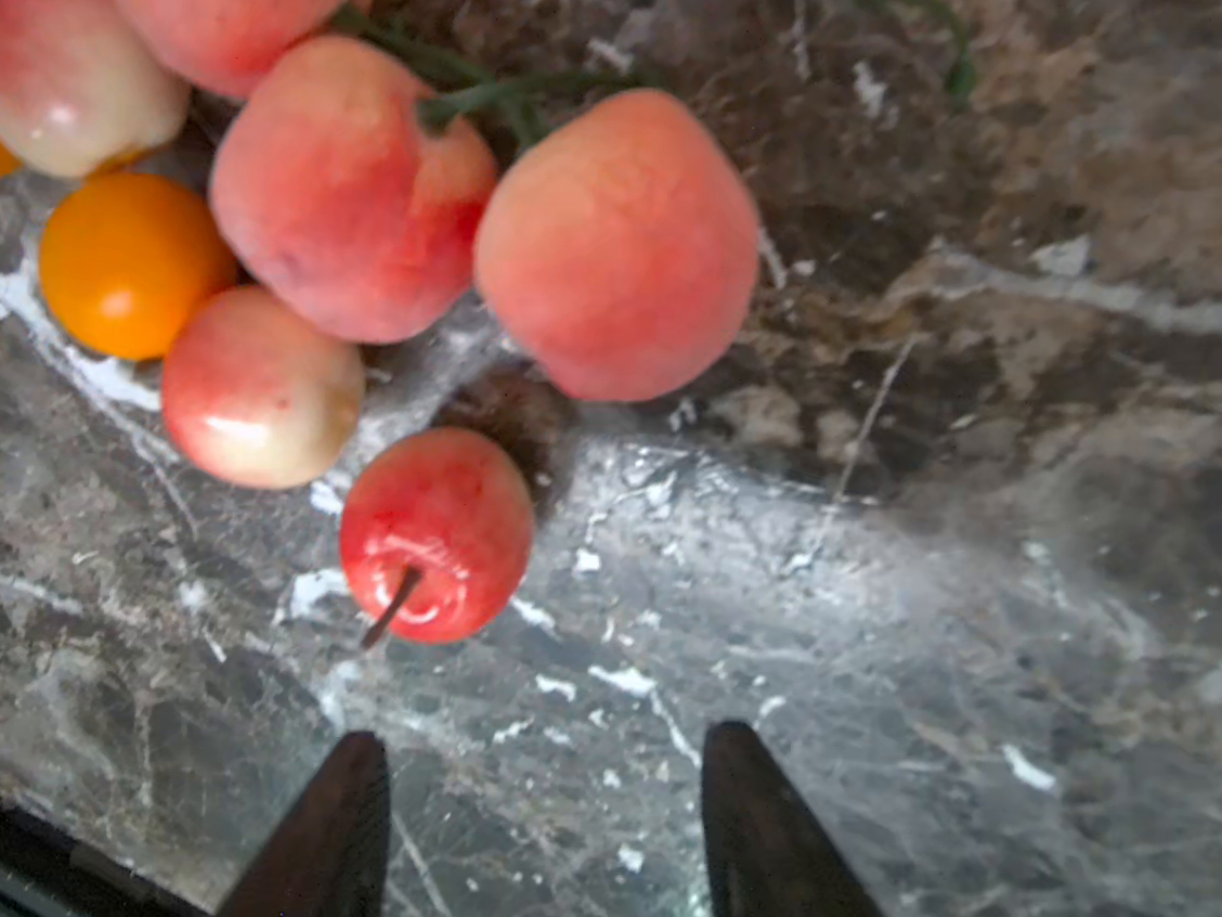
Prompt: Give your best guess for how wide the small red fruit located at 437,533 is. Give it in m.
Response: 0.033m

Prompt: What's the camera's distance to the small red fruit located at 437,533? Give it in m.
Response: 0.120m

